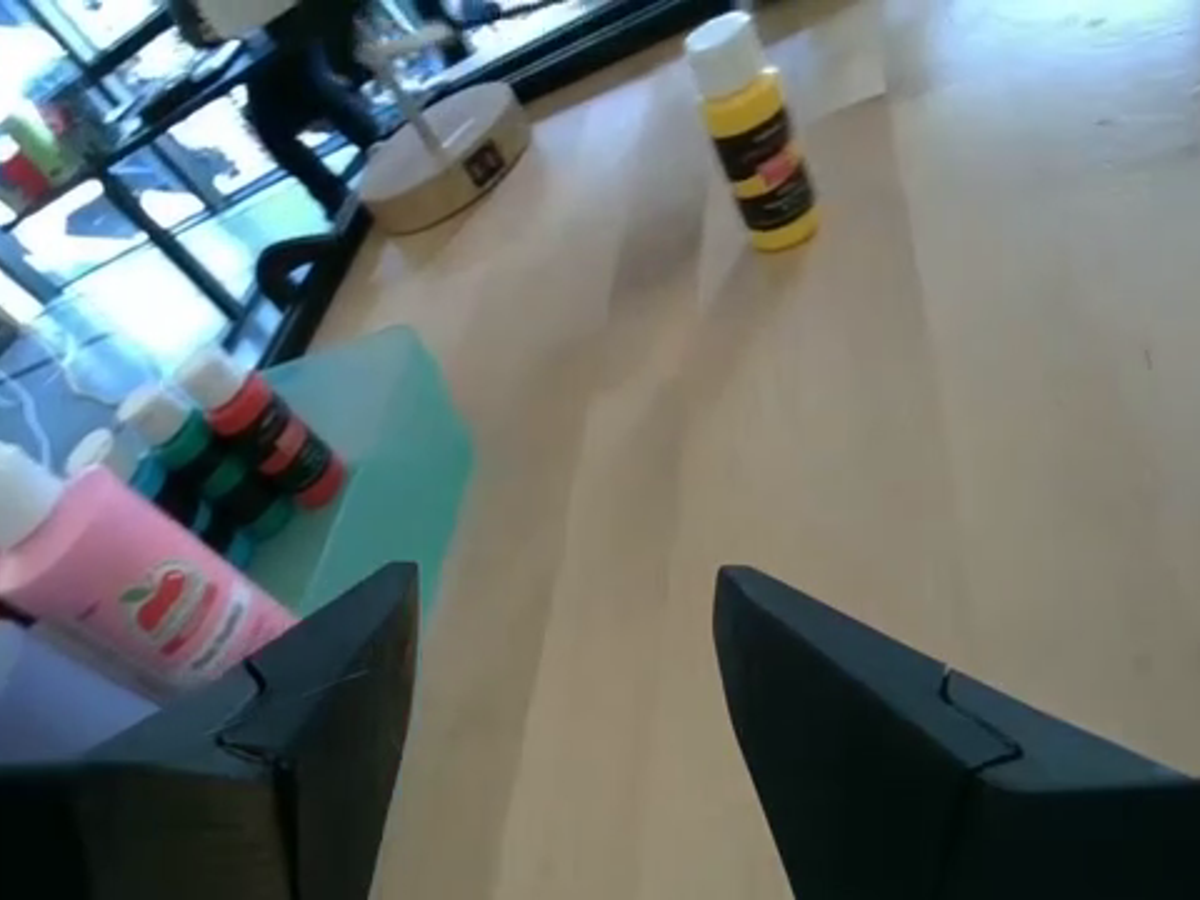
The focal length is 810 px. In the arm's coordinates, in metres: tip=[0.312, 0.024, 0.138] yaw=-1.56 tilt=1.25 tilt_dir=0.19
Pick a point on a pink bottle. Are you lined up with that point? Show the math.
Pink bottle: pixel (133, 576)
Spot straight below the gripper: below the picture
Error right in the picture ~ -0.160 m
Error up in the picture ~ 0.097 m
Picture right, in the arm's axes = (cos(yaw), sin(yaw)) = (cos(-1.56), sin(-1.56)) = (0.011, -1.000)
Picture up, in the arm's axes = (-sin(yaw), cos(yaw)) = (1.000, 0.011)
Move = error right * picture right + error up * picture up = -0.160 * (0.011, -1.000) + 0.097 * (1.000, 0.011) = (0.095, 0.161) m
New position = tip + move = (0.312, 0.024) + (0.095, 0.161) = (0.407, 0.185) m
Length of the move = sqrt(0.095**2 + 0.161**2) = 0.187 m
Lined up (within 0.02 m)? 0.187 >= 0.02, so no
